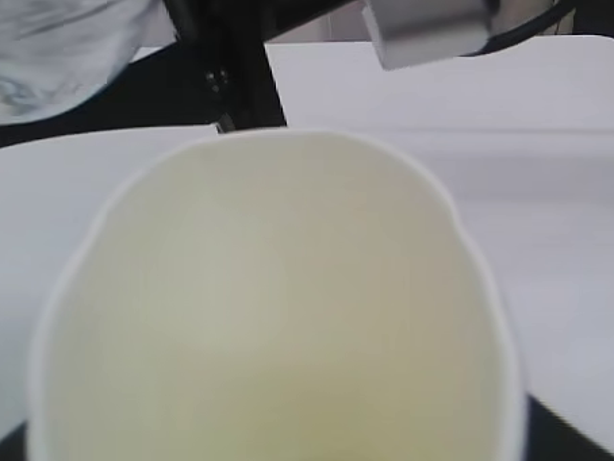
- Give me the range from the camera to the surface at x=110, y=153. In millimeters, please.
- Maybe 449 millimeters.
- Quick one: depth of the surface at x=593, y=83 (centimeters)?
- Roughly 46.6 centimeters.
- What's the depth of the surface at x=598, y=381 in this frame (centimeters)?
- That's 25.9 centimeters.
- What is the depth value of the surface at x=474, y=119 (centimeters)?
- Somewhere near 44.1 centimeters.
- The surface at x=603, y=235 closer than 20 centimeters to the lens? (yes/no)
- No
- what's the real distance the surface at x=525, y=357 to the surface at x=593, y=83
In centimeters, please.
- Approximately 27.0 centimeters.
